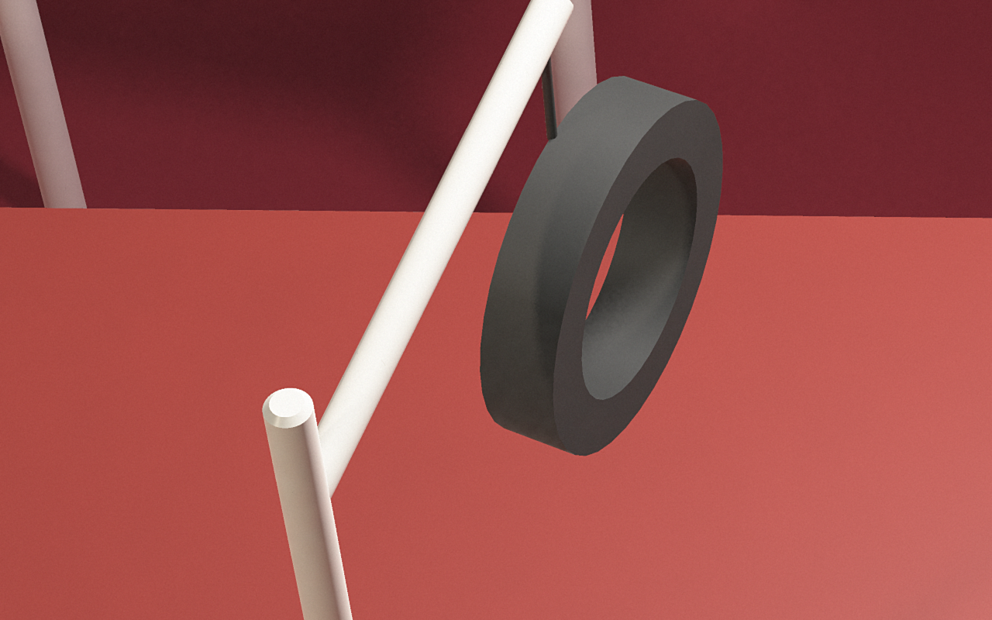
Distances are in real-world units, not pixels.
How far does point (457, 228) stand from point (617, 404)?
0.424ft

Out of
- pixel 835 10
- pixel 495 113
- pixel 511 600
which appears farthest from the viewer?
pixel 835 10

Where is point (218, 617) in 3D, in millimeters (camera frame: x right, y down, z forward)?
(-100, 111, 1231)

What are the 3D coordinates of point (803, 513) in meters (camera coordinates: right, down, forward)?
(0.112, 0.074, 1.242)

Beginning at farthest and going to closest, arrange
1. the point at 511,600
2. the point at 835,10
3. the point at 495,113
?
the point at 835,10, the point at 511,600, the point at 495,113

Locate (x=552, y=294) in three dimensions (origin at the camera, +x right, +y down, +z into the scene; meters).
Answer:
(0.016, -0.004, 0.966)

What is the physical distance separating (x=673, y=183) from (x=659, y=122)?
0.06m

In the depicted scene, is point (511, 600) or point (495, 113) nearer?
point (495, 113)

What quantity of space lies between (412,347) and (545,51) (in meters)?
0.38

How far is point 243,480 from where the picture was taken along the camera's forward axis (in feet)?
4.17

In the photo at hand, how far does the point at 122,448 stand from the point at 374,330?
39.1 centimetres

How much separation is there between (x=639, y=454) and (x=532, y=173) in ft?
1.01

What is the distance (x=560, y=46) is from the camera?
2073 millimetres

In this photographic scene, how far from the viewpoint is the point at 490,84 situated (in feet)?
3.08

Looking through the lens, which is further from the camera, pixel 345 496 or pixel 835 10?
pixel 835 10

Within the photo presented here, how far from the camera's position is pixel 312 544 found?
0.91 metres

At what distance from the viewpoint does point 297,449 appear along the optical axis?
876 millimetres

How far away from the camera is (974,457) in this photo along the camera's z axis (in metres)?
1.25

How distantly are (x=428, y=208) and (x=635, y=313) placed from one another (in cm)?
14.3

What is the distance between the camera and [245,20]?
2.50 metres

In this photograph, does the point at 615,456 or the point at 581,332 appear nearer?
the point at 581,332

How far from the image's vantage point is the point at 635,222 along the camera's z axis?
3.455 ft

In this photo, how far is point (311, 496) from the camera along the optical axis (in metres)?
0.89
